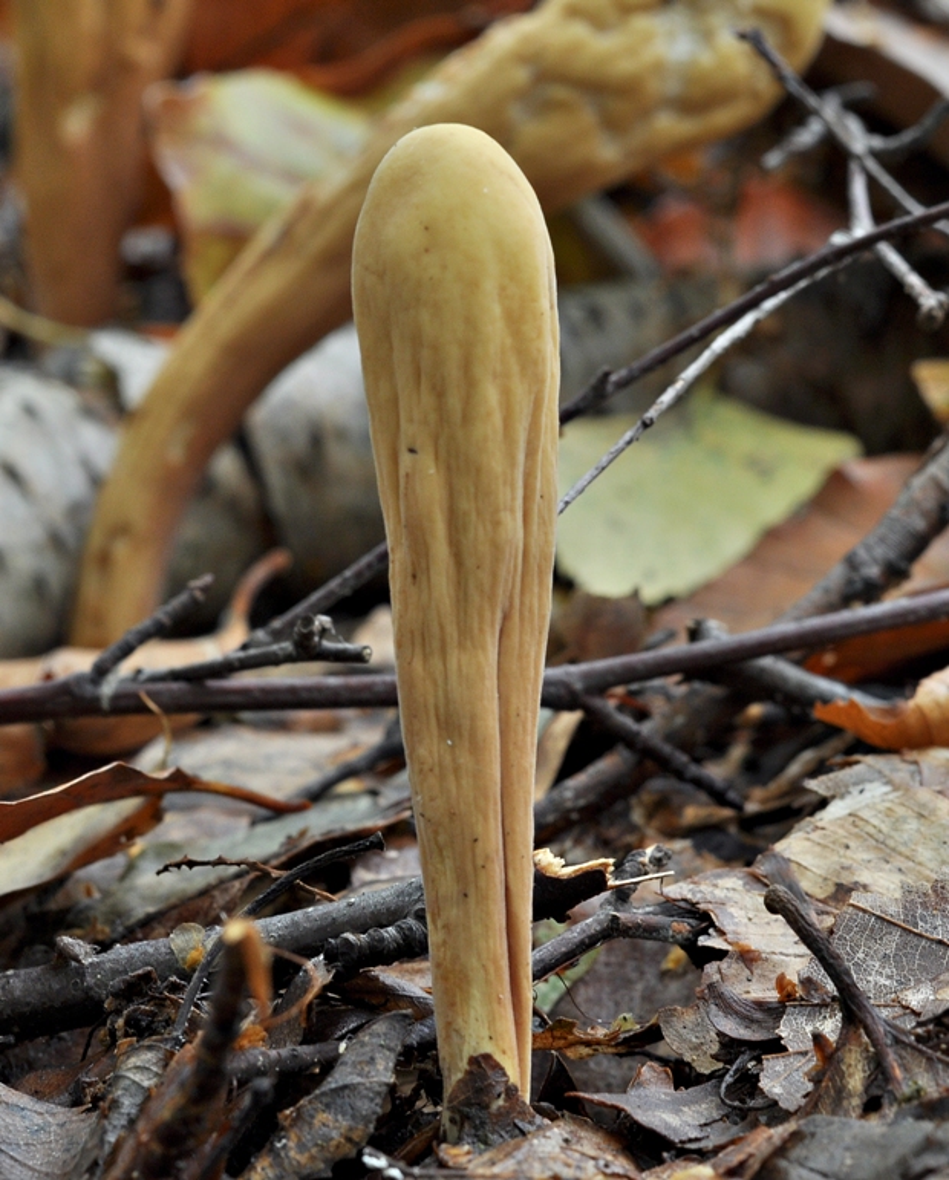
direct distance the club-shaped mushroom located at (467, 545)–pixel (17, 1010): 9 cm.
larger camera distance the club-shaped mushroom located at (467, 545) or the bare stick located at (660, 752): The bare stick.
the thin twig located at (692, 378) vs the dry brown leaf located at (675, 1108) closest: The dry brown leaf.
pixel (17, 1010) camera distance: 23 cm.
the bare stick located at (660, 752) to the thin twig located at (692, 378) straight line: 6 cm.
